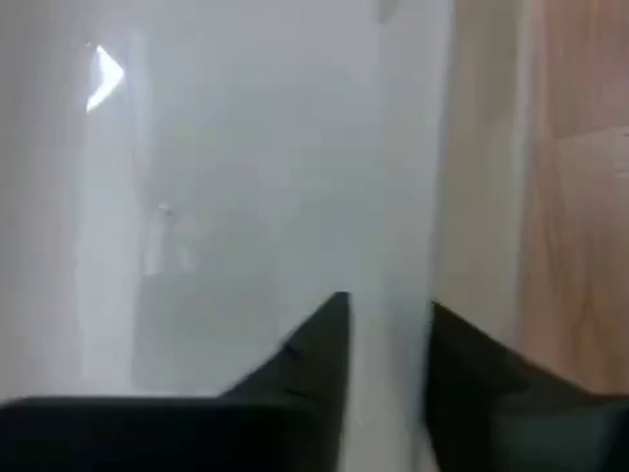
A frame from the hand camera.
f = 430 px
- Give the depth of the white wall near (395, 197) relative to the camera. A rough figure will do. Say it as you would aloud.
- Six inches
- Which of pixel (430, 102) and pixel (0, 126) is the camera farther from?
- Pixel (0, 126)
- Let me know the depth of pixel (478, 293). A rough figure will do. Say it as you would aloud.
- Six inches
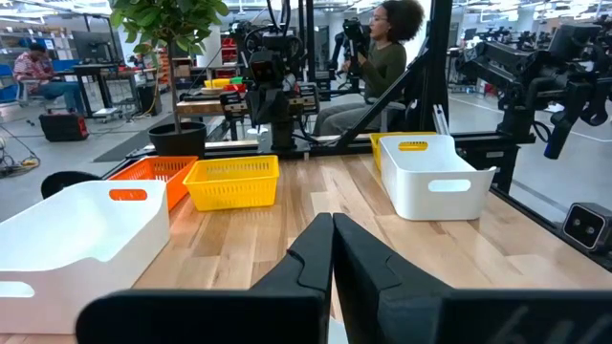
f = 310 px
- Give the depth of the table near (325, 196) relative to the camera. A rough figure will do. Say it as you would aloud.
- Twenty-three inches
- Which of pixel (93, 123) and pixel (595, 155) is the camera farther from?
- Pixel (93, 123)
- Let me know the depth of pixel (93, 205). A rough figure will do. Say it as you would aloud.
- Eighteen inches
